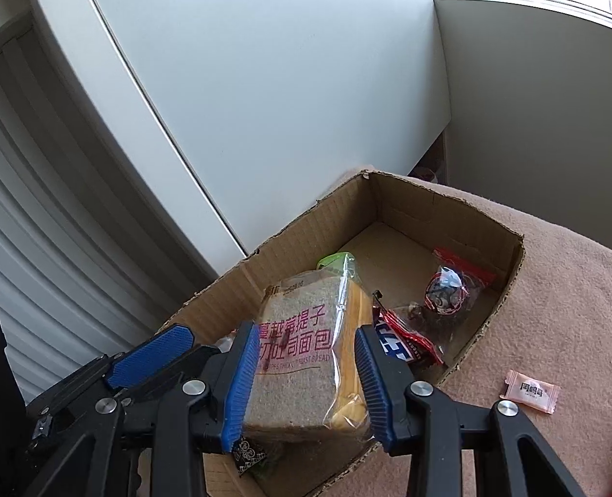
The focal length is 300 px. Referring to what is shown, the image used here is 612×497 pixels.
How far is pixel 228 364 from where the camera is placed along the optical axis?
0.086 metres

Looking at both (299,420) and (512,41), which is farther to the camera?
(512,41)

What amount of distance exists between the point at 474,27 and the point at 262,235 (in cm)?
60.6

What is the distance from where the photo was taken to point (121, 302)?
0.353 metres

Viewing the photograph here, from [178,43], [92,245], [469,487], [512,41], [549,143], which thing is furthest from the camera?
[549,143]

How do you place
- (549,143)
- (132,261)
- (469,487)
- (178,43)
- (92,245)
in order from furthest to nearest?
(549,143), (132,261), (92,245), (178,43), (469,487)

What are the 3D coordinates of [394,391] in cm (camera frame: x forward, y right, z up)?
(7.4, 2.5, -4.0)

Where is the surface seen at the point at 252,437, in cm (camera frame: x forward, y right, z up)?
(16.7, -3.5, -12.5)

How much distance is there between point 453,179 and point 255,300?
72.6 centimetres

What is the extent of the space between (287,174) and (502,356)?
0.278 m

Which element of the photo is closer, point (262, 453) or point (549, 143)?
point (262, 453)

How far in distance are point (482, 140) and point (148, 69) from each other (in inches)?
28.13

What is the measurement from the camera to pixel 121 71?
0.160 meters

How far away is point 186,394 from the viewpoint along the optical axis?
70mm

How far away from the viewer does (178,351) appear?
6.01 inches

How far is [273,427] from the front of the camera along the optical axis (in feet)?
0.481

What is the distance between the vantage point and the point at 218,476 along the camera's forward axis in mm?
141

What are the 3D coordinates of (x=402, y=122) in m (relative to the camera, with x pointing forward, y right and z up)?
(0.474, 0.170, 0.223)

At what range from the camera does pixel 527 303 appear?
0.628 ft

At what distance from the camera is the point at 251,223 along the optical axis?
0.314m

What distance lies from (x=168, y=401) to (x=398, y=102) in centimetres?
51.4

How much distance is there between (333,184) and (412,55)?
0.307 metres

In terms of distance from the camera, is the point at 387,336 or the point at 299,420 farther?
the point at 387,336
